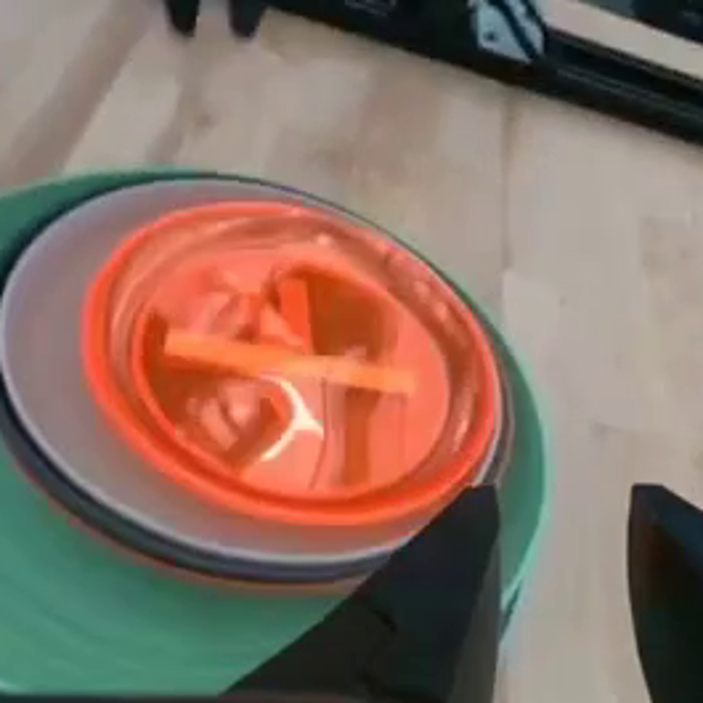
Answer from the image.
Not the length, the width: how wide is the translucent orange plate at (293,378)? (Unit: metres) Something like 0.153 metres.
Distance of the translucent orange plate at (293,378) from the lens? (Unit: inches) The depth is 12.9 inches.
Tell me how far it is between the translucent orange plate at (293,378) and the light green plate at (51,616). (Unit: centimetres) 11.6 centimetres
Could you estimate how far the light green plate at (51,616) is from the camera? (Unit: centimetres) Roughly 26.2 centimetres.
